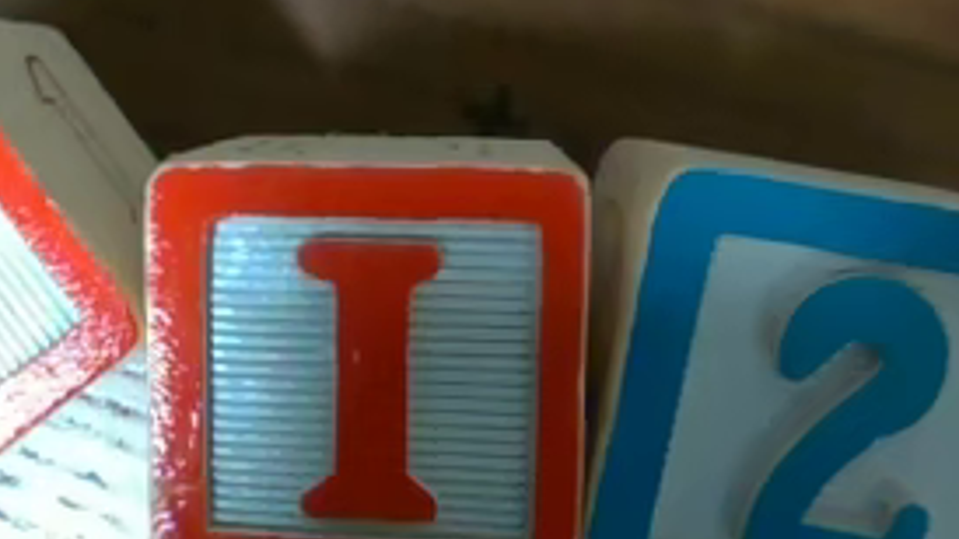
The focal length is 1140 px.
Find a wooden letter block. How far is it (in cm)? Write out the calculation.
Position in the image: (369, 264)
Edges: (151, 359), (578, 369)
Apparent size = √((578 - 151)² + (369 - 359)²) = 427 px
Physical size ≈ 2.8 cm
Distance = focal length × physical size / apparent size = 1140 × 2.8 / 427 = 7.5 cm
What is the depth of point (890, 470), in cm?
7.4
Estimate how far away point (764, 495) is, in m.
0.075
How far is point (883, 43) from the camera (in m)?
0.099
